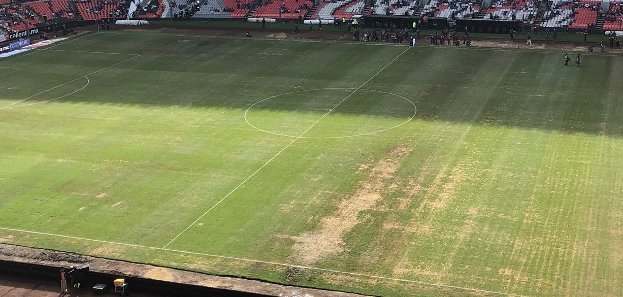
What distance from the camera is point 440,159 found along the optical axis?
4985 centimetres

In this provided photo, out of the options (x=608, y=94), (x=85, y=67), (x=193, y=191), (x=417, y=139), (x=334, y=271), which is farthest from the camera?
(x=85, y=67)

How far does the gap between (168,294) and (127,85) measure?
4078 cm

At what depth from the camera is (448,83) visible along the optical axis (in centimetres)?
6877

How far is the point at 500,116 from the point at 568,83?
42.5 feet

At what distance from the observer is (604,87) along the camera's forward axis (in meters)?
66.3

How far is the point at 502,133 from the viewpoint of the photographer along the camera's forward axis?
5467 cm

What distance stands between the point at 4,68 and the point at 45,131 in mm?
26119

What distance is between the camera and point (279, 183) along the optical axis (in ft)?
153

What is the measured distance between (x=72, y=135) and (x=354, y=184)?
76.7 feet

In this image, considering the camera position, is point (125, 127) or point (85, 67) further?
point (85, 67)

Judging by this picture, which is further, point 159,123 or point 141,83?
point 141,83

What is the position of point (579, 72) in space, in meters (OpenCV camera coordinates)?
(25.35, -7.21, 71.54)

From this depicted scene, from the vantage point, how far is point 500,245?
37940mm

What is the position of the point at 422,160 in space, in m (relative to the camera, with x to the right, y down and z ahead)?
(7.30, 0.80, 49.82)

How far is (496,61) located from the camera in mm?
76744

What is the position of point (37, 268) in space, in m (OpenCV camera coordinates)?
(-13.17, 5.79, 36.42)

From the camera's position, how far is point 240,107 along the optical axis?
207 feet

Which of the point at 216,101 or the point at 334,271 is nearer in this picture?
the point at 334,271

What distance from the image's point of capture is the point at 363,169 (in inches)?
1912

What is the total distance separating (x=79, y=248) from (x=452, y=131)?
2829 cm

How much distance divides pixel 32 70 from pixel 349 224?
166ft

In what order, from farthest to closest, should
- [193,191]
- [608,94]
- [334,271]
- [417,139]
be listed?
[608,94] → [417,139] → [193,191] → [334,271]
